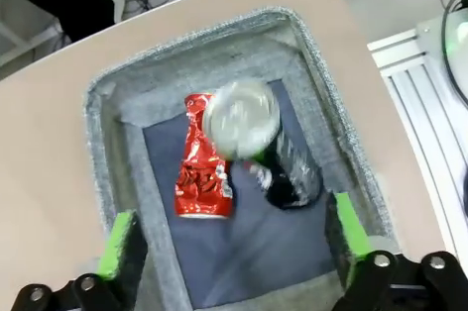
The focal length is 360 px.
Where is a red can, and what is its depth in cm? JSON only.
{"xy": [201, 163], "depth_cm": 33.0}
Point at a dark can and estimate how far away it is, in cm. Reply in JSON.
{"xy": [261, 138], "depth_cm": 21.6}
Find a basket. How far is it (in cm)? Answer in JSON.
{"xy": [315, 65], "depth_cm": 30.7}
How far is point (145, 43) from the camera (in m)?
0.432
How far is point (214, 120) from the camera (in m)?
0.225
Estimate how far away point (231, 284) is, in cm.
32.6
